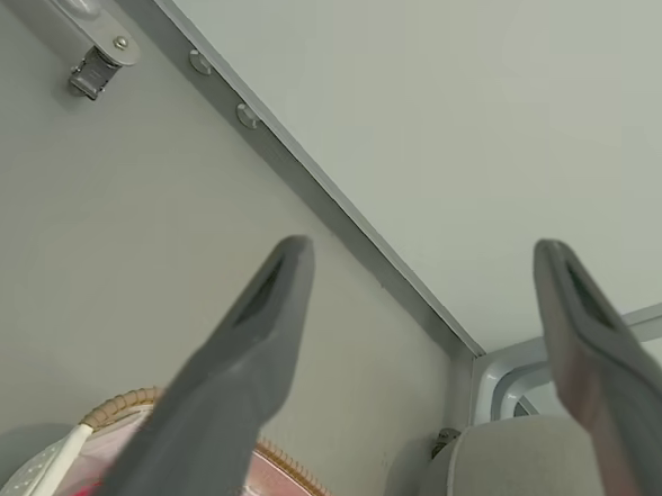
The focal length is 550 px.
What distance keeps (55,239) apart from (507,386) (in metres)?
0.75

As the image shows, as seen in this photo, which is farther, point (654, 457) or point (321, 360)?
point (321, 360)

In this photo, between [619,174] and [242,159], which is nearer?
[619,174]

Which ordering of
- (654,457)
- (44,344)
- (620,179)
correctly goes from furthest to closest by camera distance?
(620,179) → (44,344) → (654,457)

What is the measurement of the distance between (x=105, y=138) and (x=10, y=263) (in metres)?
0.18

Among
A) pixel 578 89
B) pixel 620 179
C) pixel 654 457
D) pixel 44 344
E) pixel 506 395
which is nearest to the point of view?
pixel 654 457

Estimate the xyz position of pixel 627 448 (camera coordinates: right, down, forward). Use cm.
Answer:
(3.6, 2.4, 6.3)

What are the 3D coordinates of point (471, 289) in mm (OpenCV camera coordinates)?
(222, 65, 849)

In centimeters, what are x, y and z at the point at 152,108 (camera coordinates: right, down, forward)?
(-21.1, -16.9, 68.6)

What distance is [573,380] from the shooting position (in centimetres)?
8.1

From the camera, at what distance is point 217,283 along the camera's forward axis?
0.67 m

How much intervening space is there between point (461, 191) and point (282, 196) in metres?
0.26

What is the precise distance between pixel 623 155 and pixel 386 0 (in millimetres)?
340

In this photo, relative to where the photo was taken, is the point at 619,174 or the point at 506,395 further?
the point at 506,395

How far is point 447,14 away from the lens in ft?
1.91

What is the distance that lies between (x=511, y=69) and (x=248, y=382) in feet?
1.99

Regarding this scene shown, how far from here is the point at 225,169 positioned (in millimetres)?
741

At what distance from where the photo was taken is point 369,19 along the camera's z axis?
0.61 m

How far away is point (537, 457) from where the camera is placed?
2.051ft

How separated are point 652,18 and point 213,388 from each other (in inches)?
24.47

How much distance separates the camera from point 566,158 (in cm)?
65.6

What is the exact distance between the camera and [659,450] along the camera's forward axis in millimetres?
60

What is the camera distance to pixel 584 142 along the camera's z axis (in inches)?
24.99
